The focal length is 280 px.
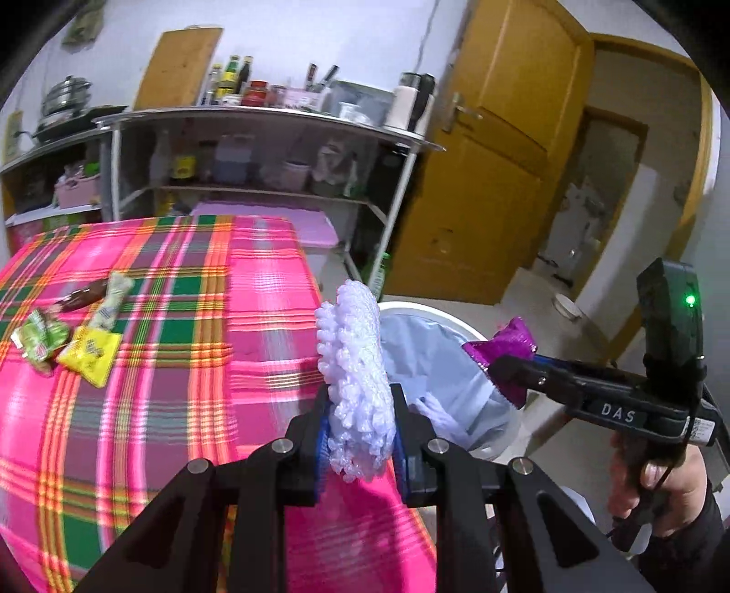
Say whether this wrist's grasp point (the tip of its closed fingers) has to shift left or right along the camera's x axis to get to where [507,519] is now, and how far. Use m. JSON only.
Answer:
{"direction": "right", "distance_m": 0.040}

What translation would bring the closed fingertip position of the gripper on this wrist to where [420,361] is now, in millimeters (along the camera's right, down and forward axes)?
(92, 33, 303)

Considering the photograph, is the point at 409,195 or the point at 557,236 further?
the point at 557,236

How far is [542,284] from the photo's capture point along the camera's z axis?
2370mm

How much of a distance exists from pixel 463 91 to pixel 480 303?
1163mm

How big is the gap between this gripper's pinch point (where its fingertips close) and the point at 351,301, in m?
0.04

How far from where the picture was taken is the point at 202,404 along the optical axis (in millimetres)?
175

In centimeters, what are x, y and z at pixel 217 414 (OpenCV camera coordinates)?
(-10.3, 6.8, 17.3)

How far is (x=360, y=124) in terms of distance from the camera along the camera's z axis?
27.67 inches

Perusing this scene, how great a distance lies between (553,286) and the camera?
2.48m

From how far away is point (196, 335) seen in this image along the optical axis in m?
0.22

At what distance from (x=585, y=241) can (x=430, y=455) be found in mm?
4006

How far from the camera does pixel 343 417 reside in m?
0.08

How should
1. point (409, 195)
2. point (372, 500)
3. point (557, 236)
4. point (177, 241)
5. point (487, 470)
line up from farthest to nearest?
1. point (557, 236)
2. point (409, 195)
3. point (177, 241)
4. point (372, 500)
5. point (487, 470)

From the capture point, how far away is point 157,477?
0.395ft

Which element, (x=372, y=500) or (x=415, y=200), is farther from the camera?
(x=415, y=200)

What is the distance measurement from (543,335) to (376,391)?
6.078 ft

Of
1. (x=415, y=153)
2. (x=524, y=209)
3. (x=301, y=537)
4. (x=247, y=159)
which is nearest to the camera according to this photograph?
(x=301, y=537)

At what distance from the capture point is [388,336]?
0.41m

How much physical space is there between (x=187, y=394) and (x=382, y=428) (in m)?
0.17

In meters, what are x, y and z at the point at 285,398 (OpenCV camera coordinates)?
(-0.059, 0.061, 0.203)

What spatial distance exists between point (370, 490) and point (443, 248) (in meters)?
1.24

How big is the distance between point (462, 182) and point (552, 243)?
2310mm

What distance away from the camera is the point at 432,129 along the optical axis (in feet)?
2.97

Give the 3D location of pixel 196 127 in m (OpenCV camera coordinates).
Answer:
(-0.662, -0.767, 0.781)

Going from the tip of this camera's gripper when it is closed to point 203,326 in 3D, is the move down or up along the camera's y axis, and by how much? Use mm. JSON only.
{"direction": "up", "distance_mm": 28}

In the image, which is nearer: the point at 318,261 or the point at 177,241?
the point at 177,241
